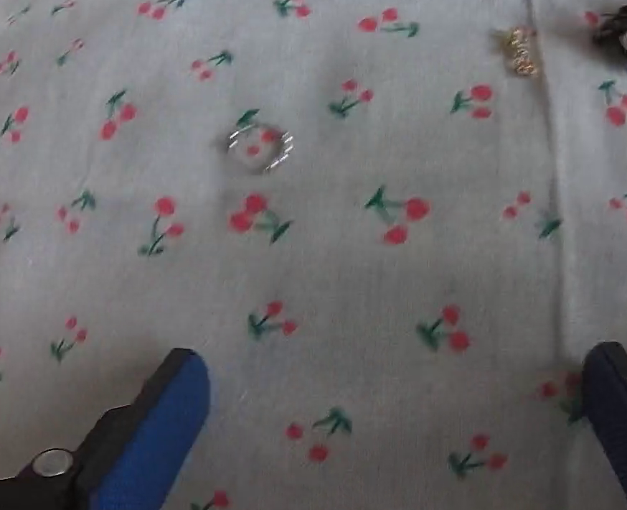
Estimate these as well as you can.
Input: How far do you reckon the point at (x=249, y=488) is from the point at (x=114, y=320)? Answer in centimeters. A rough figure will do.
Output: ~6 cm.
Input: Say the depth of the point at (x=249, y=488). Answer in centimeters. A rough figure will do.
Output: ~11 cm.
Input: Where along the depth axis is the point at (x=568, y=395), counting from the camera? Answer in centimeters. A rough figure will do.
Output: ~11 cm.
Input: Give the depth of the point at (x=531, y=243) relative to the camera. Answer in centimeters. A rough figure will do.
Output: ~12 cm.
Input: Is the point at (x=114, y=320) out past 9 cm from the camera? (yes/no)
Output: Yes.
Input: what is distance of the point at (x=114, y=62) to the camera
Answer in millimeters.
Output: ~170 mm.
